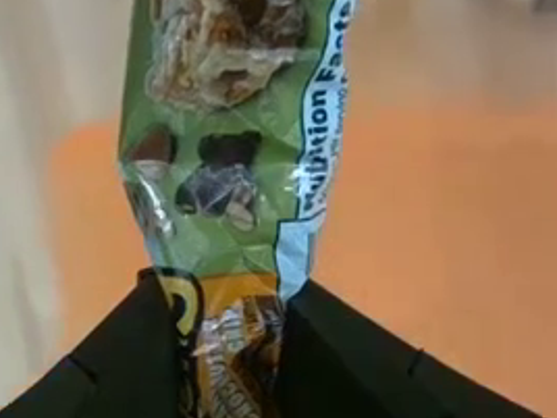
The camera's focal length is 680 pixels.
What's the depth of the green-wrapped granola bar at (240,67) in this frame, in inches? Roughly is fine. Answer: 3 in
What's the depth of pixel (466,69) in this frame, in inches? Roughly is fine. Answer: 9 in
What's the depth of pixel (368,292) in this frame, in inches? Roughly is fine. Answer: 11 in
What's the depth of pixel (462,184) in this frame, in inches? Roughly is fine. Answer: 10 in
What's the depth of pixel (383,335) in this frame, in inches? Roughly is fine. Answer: 3 in
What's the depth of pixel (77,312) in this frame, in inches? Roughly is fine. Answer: 12 in
